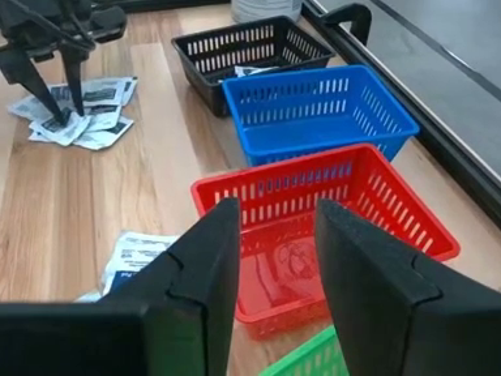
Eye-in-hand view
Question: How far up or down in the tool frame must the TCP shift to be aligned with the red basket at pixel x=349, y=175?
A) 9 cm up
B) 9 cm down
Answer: B)

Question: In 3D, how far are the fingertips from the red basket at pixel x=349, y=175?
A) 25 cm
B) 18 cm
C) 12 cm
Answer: A)

